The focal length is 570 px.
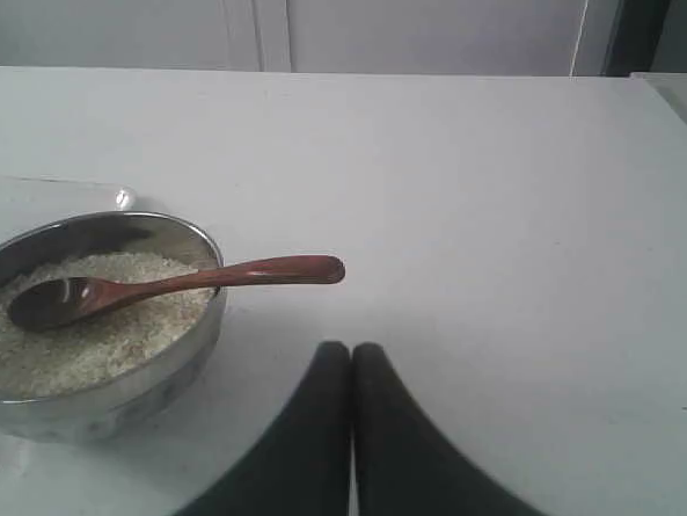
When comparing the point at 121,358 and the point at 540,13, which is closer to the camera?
the point at 121,358

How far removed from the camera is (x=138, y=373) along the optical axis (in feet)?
0.884

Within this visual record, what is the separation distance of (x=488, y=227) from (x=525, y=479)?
0.221 metres

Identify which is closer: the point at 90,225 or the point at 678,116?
the point at 90,225

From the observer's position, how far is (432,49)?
102.0 centimetres

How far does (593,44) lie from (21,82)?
3.015ft

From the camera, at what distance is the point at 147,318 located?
31.8 cm

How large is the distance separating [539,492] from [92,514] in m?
0.204

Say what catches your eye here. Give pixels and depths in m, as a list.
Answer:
- bowl [150,386]: 0.278 m
- spoon [174,283]: 0.303 m

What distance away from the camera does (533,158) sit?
0.558 metres

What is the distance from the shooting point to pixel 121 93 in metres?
0.674

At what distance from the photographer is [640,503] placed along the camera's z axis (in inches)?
10.84

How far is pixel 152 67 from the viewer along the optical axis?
1.044 metres

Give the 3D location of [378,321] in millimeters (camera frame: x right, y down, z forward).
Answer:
(22, 41, 367)

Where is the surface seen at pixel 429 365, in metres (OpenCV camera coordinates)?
(0.050, 0.063, 0.339)

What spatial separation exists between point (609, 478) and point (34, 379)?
285mm

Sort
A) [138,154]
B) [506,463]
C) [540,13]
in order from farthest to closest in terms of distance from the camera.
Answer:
1. [540,13]
2. [138,154]
3. [506,463]

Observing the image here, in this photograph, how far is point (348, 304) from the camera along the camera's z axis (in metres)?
0.378
